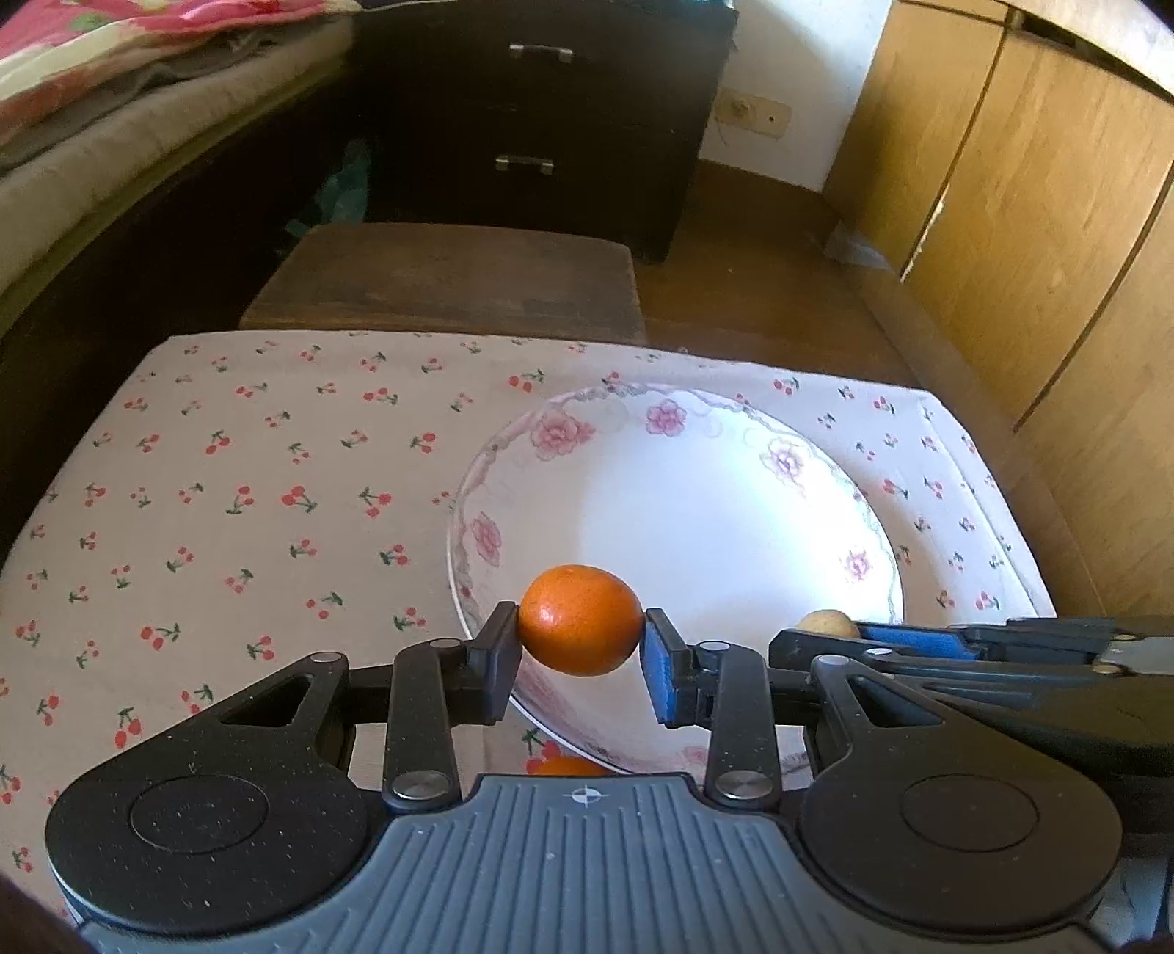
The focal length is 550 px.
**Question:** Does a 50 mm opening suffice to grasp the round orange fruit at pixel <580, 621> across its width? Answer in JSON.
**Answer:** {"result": true}

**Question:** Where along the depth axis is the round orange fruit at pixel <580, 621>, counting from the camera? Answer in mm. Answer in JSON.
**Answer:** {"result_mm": 138}

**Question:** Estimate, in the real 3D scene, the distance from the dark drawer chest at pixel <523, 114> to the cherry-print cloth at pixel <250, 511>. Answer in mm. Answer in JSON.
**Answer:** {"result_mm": 760}

